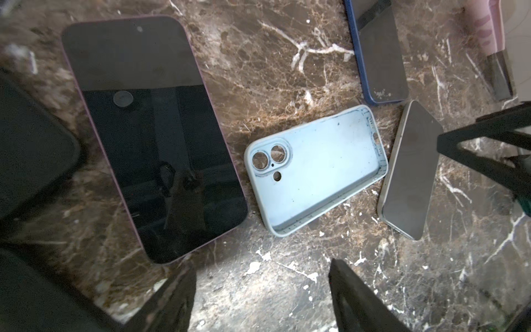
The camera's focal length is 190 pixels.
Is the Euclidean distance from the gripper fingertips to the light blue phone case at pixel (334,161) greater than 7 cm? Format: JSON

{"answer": true}

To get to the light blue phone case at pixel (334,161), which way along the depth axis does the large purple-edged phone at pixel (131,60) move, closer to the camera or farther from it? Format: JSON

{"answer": "farther"}

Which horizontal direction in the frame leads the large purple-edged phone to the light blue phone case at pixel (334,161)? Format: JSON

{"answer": "right"}

